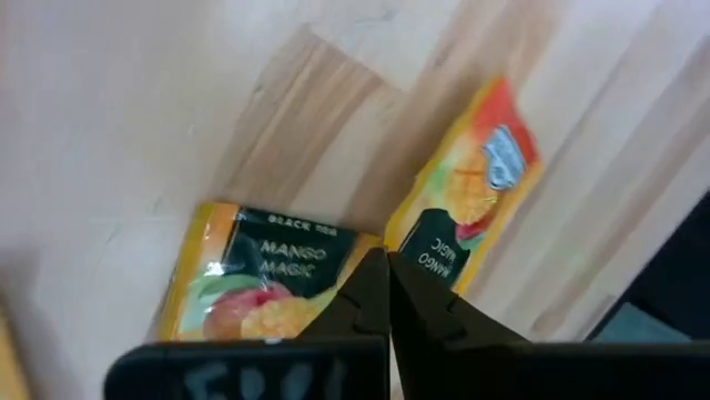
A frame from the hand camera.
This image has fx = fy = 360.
The point at column 655, row 219 appears at a camera distance of 250 millimetres.
Along the camera's viewing axis, the point at column 58, row 283 is 97 millimetres out.
Taking depth into account, the point at column 662, row 268 and the point at column 117, row 203 are 370 millimetres apart.
The point at column 691, row 267 sits 287 millimetres from the camera.
Relative to the camera, the point at column 131, row 272 sits at a depth of 104 millimetres.
